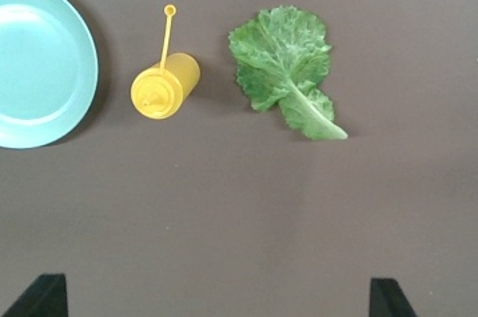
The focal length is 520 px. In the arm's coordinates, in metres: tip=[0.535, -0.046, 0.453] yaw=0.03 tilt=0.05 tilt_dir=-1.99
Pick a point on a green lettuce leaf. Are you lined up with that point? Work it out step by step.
Green lettuce leaf: pixel (278, 49)
Where the gripper would land: (252, 90)
Error right in the image ~ 0.029 m
Error up in the image ~ 0.049 m
Image right, in the arm's axes = (cos(yaw), sin(yaw)) = (cos(0.03), sin(0.03)) = (1.000, 0.030)
Image up, in the arm's axes = (-sin(yaw), cos(yaw)) = (-0.030, 1.000)
Move = error right * image right + error up * image up = 0.029 * (1.000, 0.030) + 0.049 * (-0.030, 1.000) = (0.028, 0.050) m
Goal = tip + move = (0.535, -0.046) + (0.028, 0.050) = (0.563, 0.004) m
Distance to move = sqrt(0.028**2 + 0.050**2) = 0.057 m
Lined up (within 0.02 m)? 0.057 >= 0.02, so no
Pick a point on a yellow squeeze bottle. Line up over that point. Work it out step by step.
Yellow squeeze bottle: pixel (163, 85)
Where the gripper would land: (252, 90)
Error right in the image ~ -0.076 m
Error up in the image ~ 0.025 m
Image right, in the arm's axes = (cos(yaw), sin(yaw)) = (cos(0.03), sin(0.03)) = (1.000, 0.030)
Image up, in the arm's axes = (-sin(yaw), cos(yaw)) = (-0.030, 1.000)
Move = error right * image right + error up * image up = -0.076 * (1.000, 0.030) + 0.025 * (-0.030, 1.000) = (-0.077, 0.023) m
Goal = tip + move = (0.535, -0.046) + (-0.077, 0.023) = (0.458, -0.023) m
Distance to move = sqrt((-0.077)**2 + 0.023**2) = 0.080 m
Already lined up (within 0.02 m)? 0.080 >= 0.02, so no
